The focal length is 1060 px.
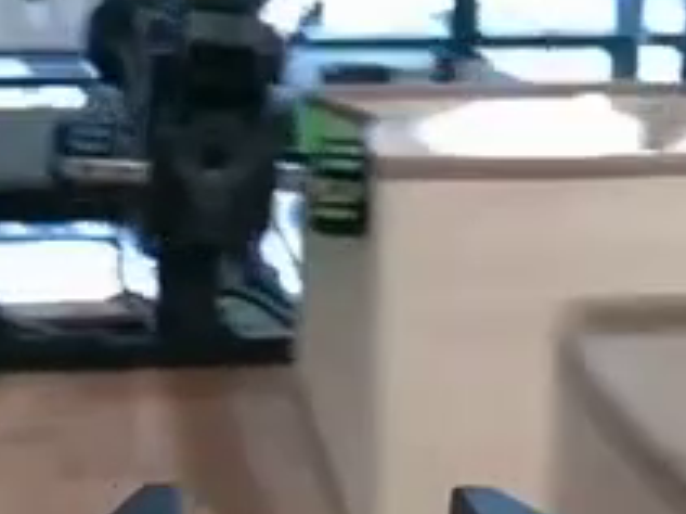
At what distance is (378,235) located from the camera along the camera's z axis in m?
0.48

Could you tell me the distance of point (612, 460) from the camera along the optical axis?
229 mm

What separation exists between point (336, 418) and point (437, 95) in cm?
24.3

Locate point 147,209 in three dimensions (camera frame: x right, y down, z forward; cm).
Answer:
(-11.1, -2.6, 59.3)

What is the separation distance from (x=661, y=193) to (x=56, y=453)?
1.259 ft

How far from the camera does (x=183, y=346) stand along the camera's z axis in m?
0.79

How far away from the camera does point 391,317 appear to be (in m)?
0.48

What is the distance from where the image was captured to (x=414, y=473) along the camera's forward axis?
1.652 feet

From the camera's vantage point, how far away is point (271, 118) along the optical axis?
0.60 meters

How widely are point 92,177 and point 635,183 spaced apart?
0.29 m

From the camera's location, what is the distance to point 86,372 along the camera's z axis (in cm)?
78.1

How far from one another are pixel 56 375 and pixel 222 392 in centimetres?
13.0

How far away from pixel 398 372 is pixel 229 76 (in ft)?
0.69

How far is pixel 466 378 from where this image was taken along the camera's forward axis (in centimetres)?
49.9

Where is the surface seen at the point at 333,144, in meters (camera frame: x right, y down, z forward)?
(-0.007, -0.061, 0.591)

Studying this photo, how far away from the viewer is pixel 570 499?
264 millimetres

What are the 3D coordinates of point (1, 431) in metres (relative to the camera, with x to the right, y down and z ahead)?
(-0.225, 0.114, 0.671)

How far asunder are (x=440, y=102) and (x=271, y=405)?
9.15 inches
